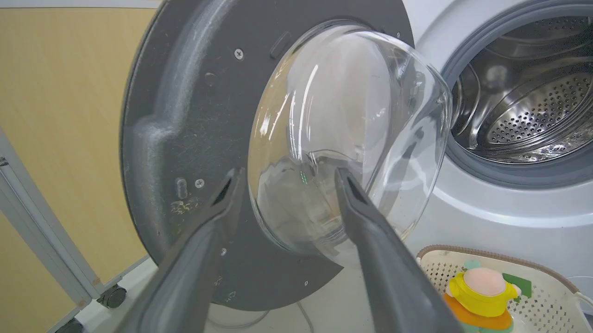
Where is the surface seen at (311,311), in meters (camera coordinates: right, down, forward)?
(0.046, 0.397, 0.597)

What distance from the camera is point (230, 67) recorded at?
7.23 inches

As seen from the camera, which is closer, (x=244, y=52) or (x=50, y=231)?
(x=244, y=52)

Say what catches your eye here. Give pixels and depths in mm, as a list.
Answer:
- door [185,120]: 173 mm

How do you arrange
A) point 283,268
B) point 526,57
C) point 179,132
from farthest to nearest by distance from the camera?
1. point 526,57
2. point 283,268
3. point 179,132

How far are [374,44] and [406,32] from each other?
16.1cm

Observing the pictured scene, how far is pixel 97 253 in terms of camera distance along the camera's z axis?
0.635 m

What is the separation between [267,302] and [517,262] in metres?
0.560

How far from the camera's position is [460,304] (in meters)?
0.491

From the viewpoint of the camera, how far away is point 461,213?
51.1 centimetres

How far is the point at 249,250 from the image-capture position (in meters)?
0.244

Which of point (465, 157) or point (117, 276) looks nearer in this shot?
point (465, 157)

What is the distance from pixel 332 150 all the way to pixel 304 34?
0.116 meters

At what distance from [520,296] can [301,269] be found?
53.8 centimetres

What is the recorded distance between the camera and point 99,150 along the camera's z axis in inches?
23.42

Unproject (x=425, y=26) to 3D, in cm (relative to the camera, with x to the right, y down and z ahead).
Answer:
(23.8, -24.6, 39.8)

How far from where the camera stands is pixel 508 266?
48.1cm

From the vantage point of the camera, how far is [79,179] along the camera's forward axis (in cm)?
57.2
